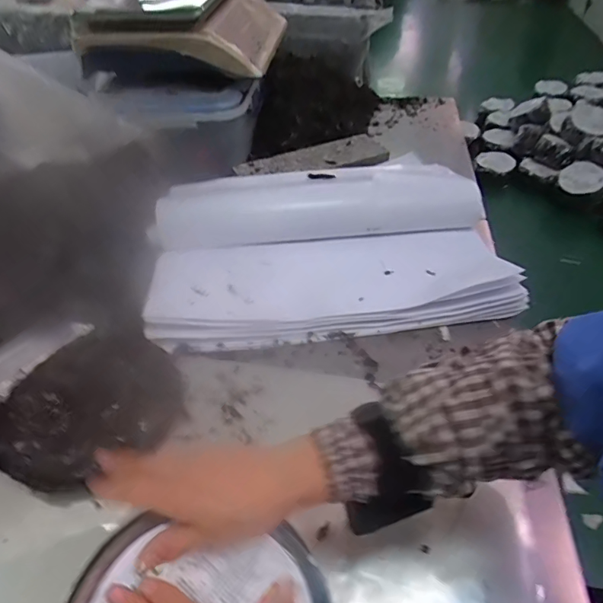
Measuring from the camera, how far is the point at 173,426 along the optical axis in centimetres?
51.3

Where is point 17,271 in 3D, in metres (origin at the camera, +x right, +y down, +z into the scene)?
(-0.384, -0.041, 0.619)

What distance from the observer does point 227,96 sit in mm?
806

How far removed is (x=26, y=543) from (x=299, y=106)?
90.5 centimetres

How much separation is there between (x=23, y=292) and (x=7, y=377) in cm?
12.0

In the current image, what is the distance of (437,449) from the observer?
0.321 metres

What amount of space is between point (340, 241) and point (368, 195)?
0.328 ft

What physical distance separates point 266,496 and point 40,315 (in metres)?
0.458

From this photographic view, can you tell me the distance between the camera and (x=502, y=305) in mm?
618

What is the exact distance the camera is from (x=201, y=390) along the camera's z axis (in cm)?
54.3

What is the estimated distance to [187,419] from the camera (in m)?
0.522

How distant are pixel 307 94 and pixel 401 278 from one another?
536mm

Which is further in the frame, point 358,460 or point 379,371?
point 379,371

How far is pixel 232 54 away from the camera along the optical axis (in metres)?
0.776

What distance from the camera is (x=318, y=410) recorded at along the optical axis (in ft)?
1.718

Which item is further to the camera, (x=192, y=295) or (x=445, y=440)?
(x=192, y=295)

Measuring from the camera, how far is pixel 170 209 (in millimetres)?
728

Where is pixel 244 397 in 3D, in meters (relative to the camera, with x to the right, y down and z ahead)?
(-0.068, 0.113, 0.539)

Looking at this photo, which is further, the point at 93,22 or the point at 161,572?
the point at 93,22

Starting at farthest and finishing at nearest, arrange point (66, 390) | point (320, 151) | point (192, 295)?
point (320, 151), point (192, 295), point (66, 390)

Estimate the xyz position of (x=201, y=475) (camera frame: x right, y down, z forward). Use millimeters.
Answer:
(-77, 133, 351)

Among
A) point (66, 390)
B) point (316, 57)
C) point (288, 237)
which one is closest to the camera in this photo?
point (66, 390)

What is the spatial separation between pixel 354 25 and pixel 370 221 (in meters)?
0.682
